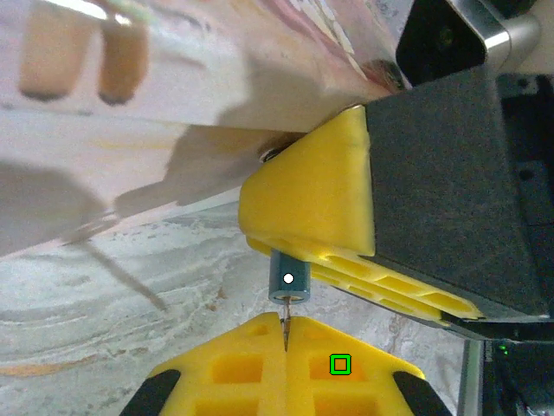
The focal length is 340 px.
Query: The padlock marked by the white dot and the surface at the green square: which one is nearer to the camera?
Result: surface at the green square
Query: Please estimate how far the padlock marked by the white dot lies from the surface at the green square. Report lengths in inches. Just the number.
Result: 1.1
